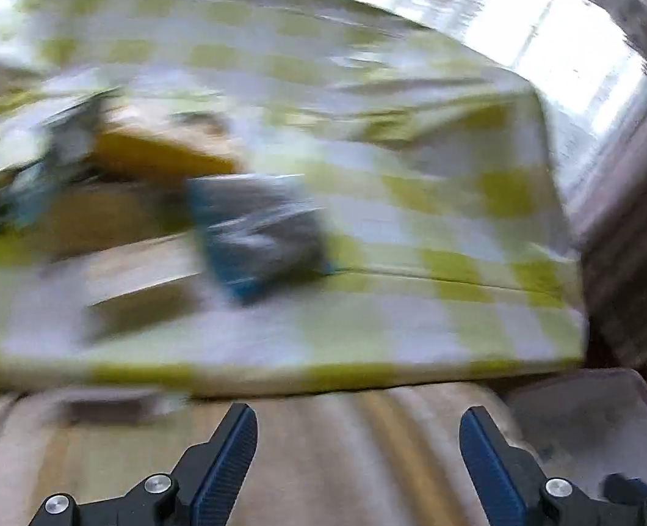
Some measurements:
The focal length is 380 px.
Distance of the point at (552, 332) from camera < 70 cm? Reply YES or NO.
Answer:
YES.
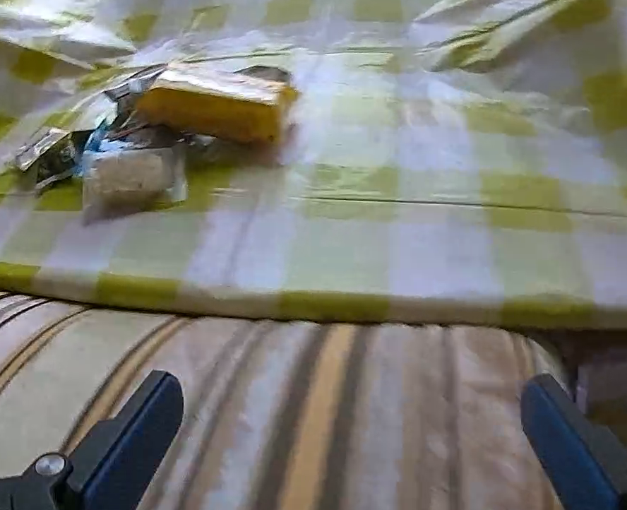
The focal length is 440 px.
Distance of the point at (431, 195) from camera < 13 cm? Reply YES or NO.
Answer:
NO.
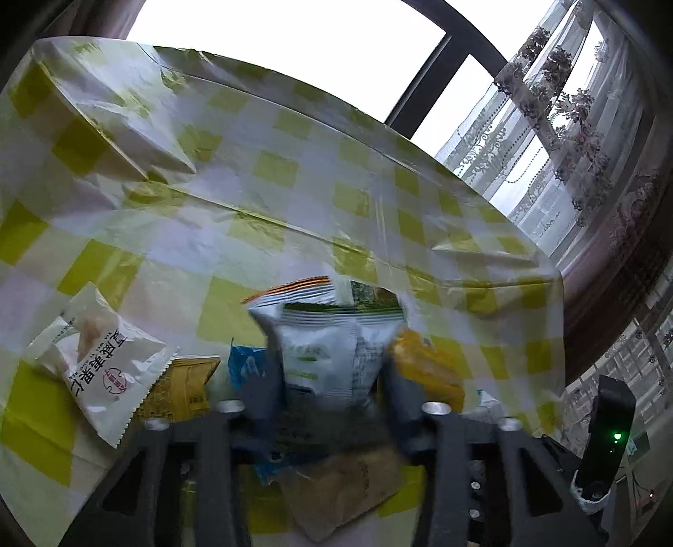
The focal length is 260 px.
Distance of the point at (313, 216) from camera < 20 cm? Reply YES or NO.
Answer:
NO.
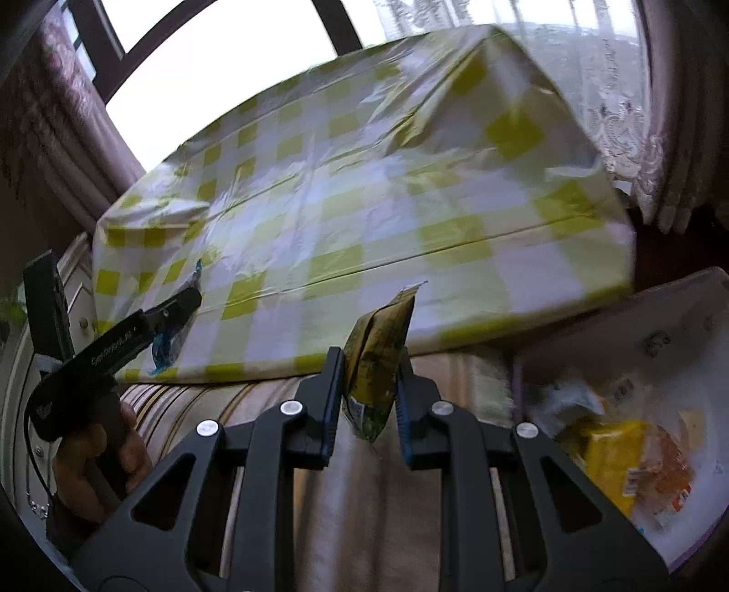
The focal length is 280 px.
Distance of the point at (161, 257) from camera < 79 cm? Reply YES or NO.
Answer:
YES.
